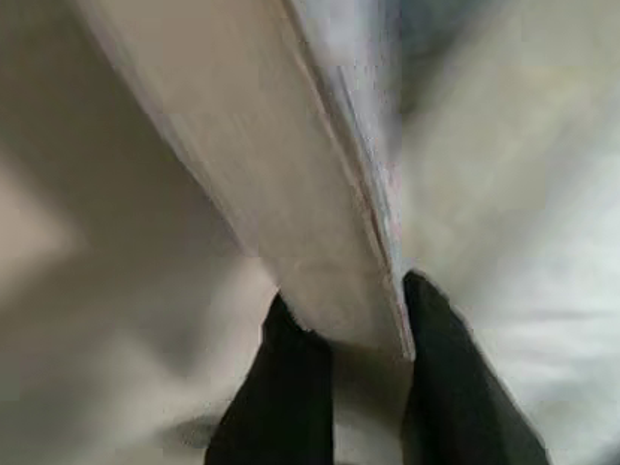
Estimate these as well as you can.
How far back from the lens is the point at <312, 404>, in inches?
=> roughly 2.7 inches
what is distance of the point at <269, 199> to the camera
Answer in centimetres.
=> roughly 6.3 centimetres
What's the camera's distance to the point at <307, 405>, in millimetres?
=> roughly 68 millimetres
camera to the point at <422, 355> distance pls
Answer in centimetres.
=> roughly 7.1 centimetres
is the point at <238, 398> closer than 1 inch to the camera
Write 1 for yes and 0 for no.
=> 0
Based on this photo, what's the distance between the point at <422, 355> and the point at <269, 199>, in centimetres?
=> roughly 2.6 centimetres
